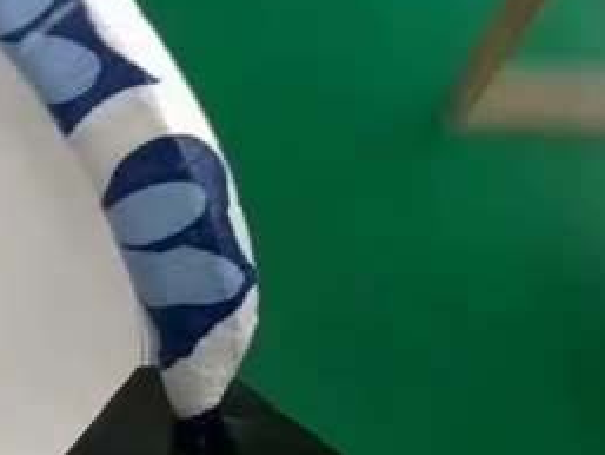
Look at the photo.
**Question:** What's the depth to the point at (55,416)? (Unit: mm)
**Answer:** 132 mm.

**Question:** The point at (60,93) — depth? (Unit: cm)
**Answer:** 8.0 cm.

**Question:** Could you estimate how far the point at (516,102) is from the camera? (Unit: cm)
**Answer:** 44.0 cm.

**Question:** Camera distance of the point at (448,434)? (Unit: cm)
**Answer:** 35.3 cm.

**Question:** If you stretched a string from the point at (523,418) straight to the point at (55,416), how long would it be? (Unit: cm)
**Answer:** 27.5 cm.

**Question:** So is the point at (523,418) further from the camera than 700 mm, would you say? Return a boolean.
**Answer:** False

